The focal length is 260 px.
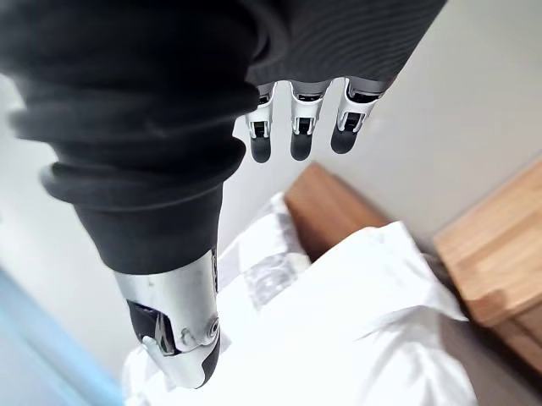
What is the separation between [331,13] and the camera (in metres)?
0.06

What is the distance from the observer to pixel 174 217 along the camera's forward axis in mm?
64

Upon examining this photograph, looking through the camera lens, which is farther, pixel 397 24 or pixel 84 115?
pixel 397 24

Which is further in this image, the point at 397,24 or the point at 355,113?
the point at 355,113

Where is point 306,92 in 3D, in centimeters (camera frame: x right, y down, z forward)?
(2.3, -6.5, 13.9)

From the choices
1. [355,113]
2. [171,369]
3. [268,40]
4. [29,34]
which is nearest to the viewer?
[29,34]

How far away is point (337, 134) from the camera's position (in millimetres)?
173

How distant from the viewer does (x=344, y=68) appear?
84mm

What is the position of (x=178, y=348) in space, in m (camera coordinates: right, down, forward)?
(-0.027, 0.042, 0.080)

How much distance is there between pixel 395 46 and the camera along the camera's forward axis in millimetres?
77

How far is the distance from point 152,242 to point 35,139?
3.1cm

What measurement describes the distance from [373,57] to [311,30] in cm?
2.9

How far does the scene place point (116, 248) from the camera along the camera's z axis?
64mm

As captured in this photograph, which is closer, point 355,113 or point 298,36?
point 298,36

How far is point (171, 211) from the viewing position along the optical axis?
6.3 centimetres

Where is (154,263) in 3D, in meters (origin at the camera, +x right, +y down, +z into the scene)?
(-0.029, 0.013, 0.067)

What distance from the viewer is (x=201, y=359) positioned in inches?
3.34

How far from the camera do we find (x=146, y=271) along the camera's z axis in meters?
0.07

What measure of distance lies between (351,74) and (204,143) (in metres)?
0.06

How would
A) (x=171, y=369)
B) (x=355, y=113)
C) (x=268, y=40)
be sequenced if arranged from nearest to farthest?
(x=268, y=40), (x=171, y=369), (x=355, y=113)

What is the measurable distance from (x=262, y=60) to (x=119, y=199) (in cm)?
5.0

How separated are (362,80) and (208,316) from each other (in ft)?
0.36

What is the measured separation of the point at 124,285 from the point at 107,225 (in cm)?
2.0
